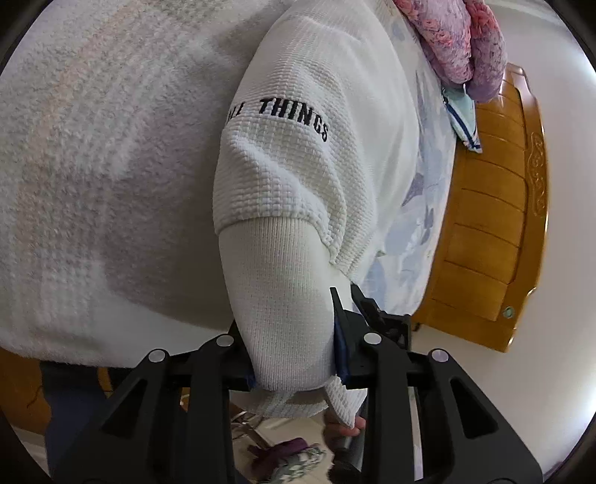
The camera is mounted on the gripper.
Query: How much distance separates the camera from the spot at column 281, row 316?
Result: 3.5 in
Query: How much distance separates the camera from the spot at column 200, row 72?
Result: 4.7 in
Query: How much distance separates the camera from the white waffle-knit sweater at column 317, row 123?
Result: 4.3 in
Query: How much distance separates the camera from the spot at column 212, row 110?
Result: 5.3 in
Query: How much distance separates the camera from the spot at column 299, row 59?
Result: 4.2 in
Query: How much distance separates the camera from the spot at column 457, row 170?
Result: 34.6 in
